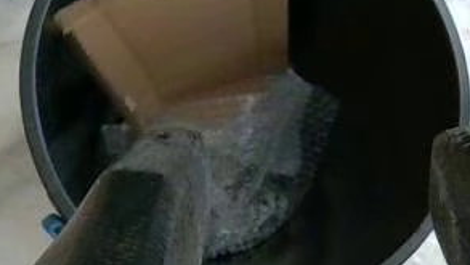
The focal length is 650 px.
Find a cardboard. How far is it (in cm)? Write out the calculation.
Pixel: (186, 28)
Edge pixels: (92, 68), (286, 6)
Size in the image = √((286 − 92)² + (68 − 6)²) = 204 px
Physical size ≈ 16.0 cm
Distance from the camera = focal length × physical size ÷ size in the image = 650 × 16.0 ÷ 204 = 51.0 cm
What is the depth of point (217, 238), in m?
0.59
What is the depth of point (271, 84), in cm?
60.7
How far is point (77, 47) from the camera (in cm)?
42.2
